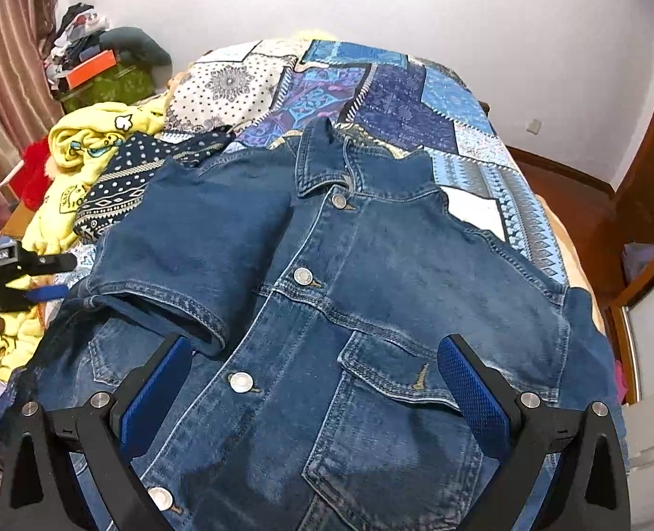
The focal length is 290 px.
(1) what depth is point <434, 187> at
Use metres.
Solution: Approximately 0.304m
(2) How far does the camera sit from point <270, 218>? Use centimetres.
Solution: Approximately 28.7cm
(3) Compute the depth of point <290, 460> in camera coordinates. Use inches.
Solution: Approximately 5.7in
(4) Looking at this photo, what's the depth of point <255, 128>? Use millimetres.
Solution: Approximately 483mm
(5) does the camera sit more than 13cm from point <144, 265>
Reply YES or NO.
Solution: YES
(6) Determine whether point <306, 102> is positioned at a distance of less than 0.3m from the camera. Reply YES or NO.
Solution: NO
